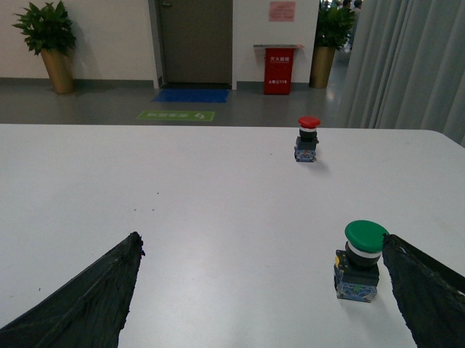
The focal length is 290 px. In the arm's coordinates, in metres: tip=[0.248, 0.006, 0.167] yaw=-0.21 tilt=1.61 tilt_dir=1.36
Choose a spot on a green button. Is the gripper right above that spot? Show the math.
Green button: at (364, 233)
Going straight down, the gripper lands: below the image
Offset right in the image ≈ 0.099 m
Offset up in the image ≈ 0.112 m
Image right, in the arm's axes = (cos(yaw), sin(yaw)) = (cos(-0.21), sin(-0.21)) = (0.978, -0.208)
Image up, in the arm's axes = (-sin(yaw), cos(yaw)) = (0.208, 0.978)
Move = offset right * image right + offset up * image up = 0.099 * (0.978, -0.208) + 0.112 * (0.208, 0.978) = (0.120, 0.089) m
Target = tip + move = (0.248, 0.006) + (0.120, 0.089) = (0.368, 0.095) m
Length of the move = sqrt(0.120^2 + 0.089^2) = 0.149 m
Lined up (within 0.02 m)? 0.149 >= 0.02, so no
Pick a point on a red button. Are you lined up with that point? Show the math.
Red button: at (309, 122)
Going straight down, the gripper lands: below the image
Offset right in the image ≈ 0.117 m
Offset up in the image ≈ 0.397 m
Image right, in the arm's axes = (cos(yaw), sin(yaw)) = (cos(-0.21), sin(-0.21)) = (0.978, -0.208)
Image up, in the arm's axes = (-sin(yaw), cos(yaw)) = (0.208, 0.978)
Move = offset right * image right + offset up * image up = 0.117 * (0.978, -0.208) + 0.397 * (0.208, 0.978) = (0.197, 0.364) m
Target = tip + move = (0.248, 0.006) + (0.197, 0.364) = (0.445, 0.370) m
Length of the move = sqrt(0.197^2 + 0.364^2) = 0.414 m
Lined up (within 0.02 m)? 0.414 >= 0.02, so no
